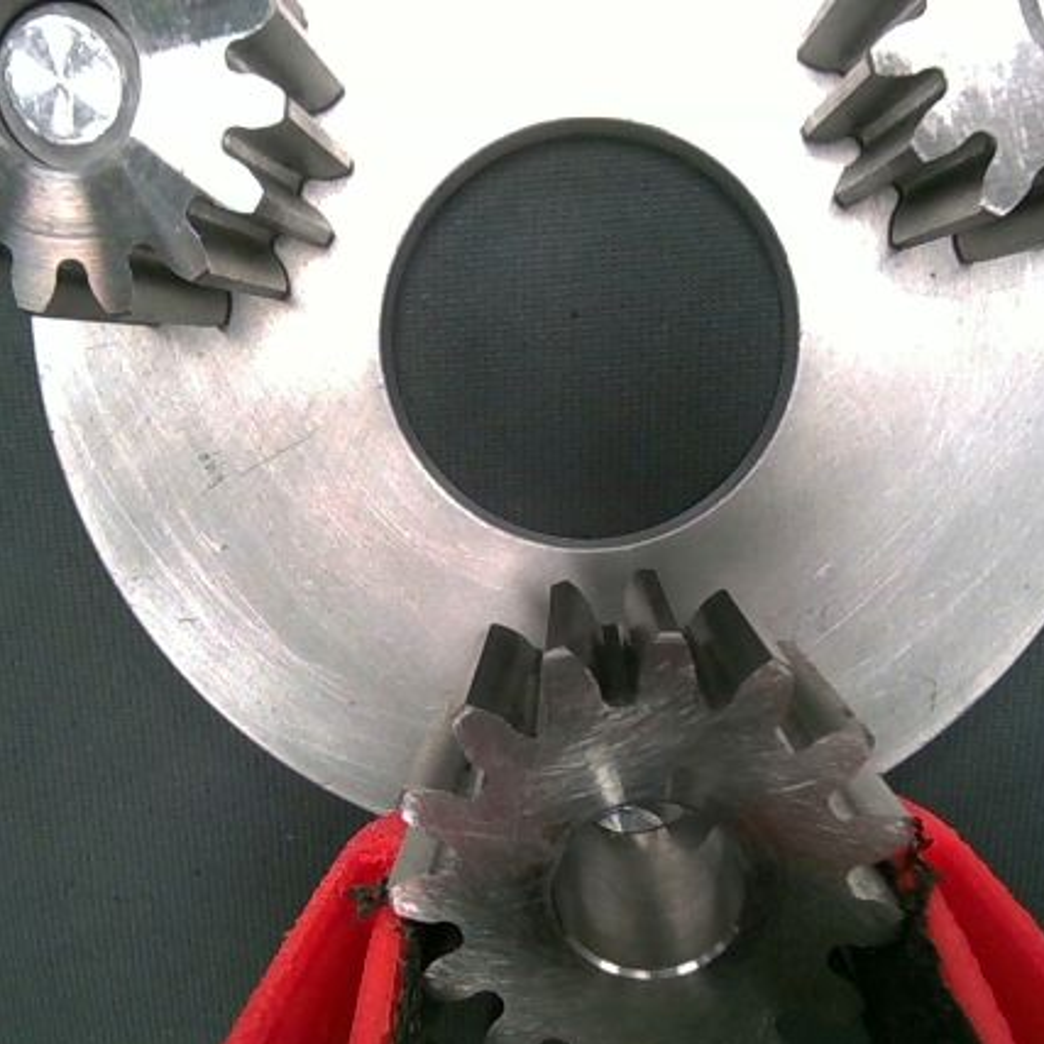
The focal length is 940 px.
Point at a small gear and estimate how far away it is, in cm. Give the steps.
Pixel: (658, 861)
Endpoints: (558, 1040), (764, 646)
Span in pixels = √((764 − 558)² + (1040 − 646)²) = 445 px
Actual span ≈ 3.7 cm
Distance from the camera = focal length × actual span ÷ span in pixels = 940 × 3.7 ÷ 445 = 7.8 cm
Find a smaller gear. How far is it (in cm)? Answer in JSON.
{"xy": [121, 147], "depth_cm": 8.5}
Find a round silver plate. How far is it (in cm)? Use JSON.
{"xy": [915, 514], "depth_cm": 12.0}
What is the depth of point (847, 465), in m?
0.118
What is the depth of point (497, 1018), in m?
0.079
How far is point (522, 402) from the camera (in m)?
0.123
